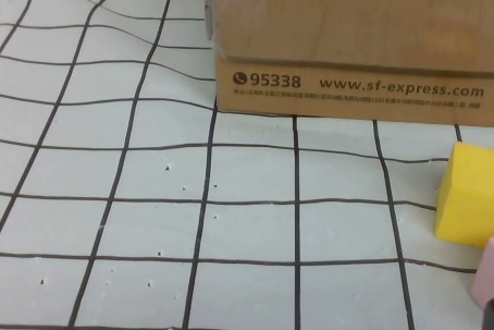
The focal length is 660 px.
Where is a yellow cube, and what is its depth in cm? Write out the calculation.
Pixel: (483, 203)
Edge pixels: (475, 244), (493, 149)
Size in pixels = sqrt((493 - 475)**2 + (244 - 149)**2) = 97 px
Real size ~ 4.7 cm
Distance = focal length * real size / size in pixels = 660 * 4.7 / 97 = 32.0 cm
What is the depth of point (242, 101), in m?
0.398
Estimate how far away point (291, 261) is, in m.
0.316
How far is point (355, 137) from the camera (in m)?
0.388
